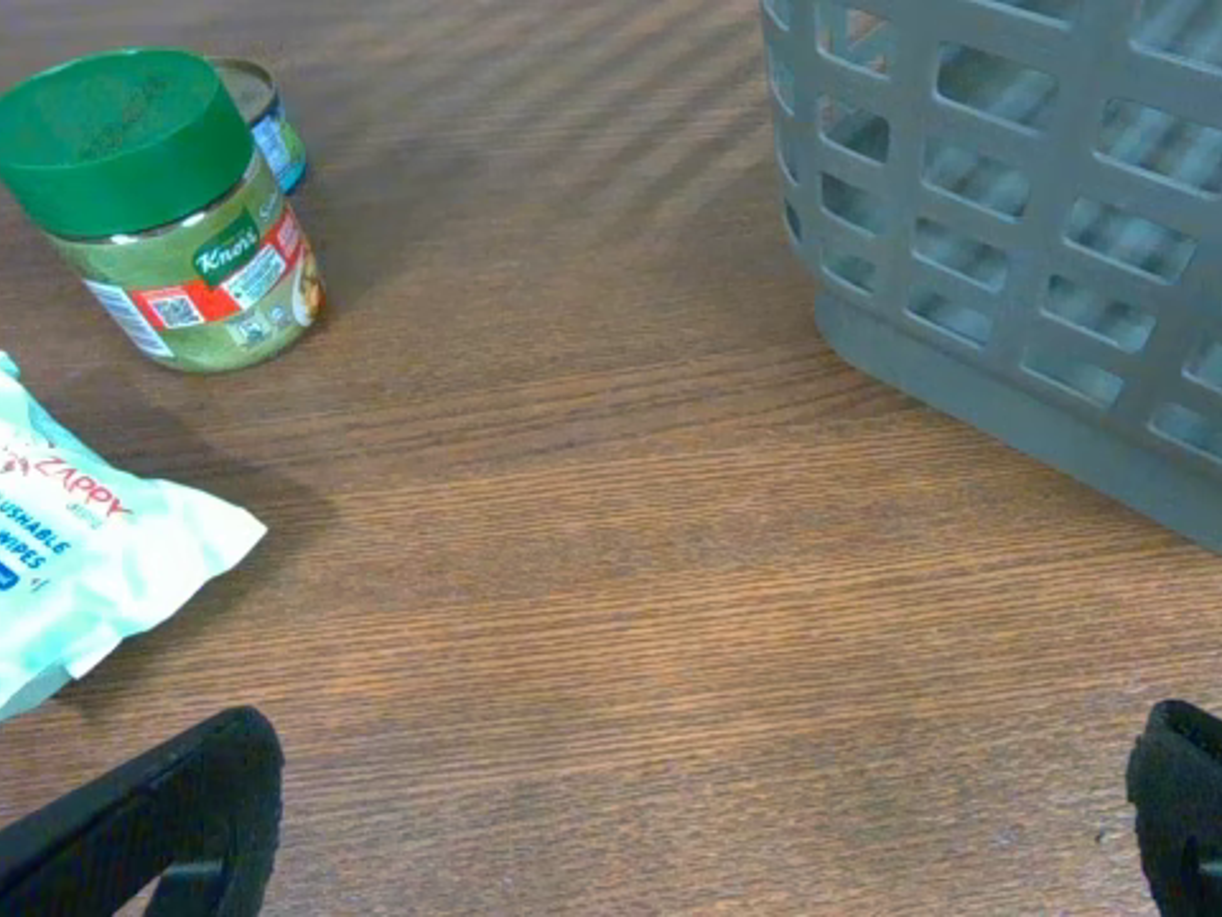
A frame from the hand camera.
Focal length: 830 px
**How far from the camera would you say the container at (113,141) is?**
Approx. 23.1 cm

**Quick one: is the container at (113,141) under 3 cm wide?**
Nope

